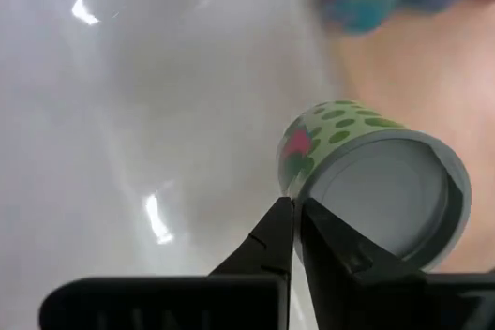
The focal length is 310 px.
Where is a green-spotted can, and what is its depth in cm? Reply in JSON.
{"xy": [382, 173], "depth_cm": 12.2}
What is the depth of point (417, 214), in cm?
12.7
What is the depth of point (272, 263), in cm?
6.3
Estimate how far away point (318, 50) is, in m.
0.391
